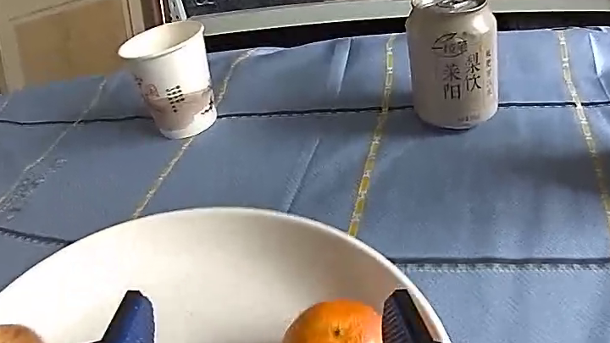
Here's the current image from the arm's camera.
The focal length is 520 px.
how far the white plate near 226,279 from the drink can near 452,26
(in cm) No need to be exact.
21 cm
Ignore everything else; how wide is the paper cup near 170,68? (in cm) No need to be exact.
6 cm
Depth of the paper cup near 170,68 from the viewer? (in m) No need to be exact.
0.40 m
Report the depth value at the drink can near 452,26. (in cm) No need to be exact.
32 cm
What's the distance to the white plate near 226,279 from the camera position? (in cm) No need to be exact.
28 cm
